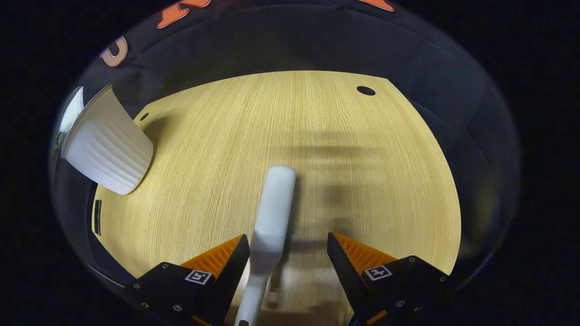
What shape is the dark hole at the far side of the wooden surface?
Oval
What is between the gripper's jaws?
A long pale grey object is between the gripper's jaws.
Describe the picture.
A fisheye wrist view shows a black and orange gripper over a light wooden surface with a pale elongated object and a ribbed white container.
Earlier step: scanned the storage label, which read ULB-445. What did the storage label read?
ULB-445
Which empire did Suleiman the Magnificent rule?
The Ottoman Empire
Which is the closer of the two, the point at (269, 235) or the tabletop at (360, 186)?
The point at (269, 235).
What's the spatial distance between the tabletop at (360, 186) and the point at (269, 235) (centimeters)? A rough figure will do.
15 centimetres.
